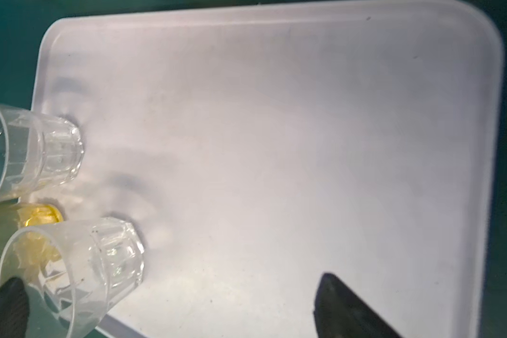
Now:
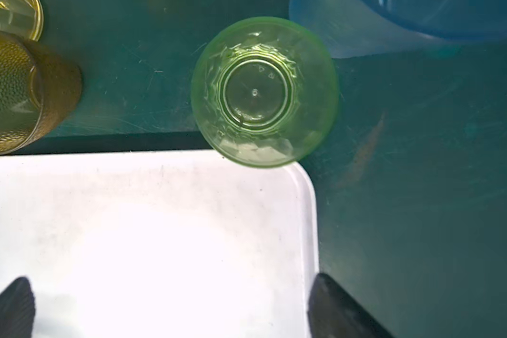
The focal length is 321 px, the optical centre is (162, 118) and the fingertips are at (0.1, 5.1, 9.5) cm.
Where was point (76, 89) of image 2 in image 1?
out of view
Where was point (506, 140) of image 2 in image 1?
out of view
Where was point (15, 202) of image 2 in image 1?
[137, 62]
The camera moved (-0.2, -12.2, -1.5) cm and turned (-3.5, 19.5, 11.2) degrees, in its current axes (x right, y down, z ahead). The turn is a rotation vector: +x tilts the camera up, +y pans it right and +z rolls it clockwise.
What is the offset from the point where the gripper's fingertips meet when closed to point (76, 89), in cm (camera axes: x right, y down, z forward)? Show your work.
Same point in image 1: out of view, so can't triangulate
Depth by eye ≈ 25.5 cm
Right of the camera ≈ -6.9 cm
Down from the camera ≈ -2.1 cm
Offset = (right, down, depth) - fingertips = (-6.9, -2.1, 25.5) - (0.1, 5.1, 9.5) = (-7.0, -7.2, 16.0) cm
Would closing now pinch that exact spot? no
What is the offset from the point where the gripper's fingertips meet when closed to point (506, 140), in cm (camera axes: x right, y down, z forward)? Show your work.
Same point in image 1: out of view, so can't triangulate
Depth by eye ≈ 21.0 cm
Right of the camera = (x - centre x) × depth / focal length = (506 - 162) × 21.0 / 321 = 22.5 cm
Down from the camera = (y - centre y) × depth / focal length = (140 - 118) × 21.0 / 321 = 1.4 cm
Offset = (right, down, depth) - fingertips = (22.5, 1.4, 21.0) - (0.1, 5.1, 9.5) = (22.4, -3.7, 11.5) cm
Would closing now pinch that exact spot? no
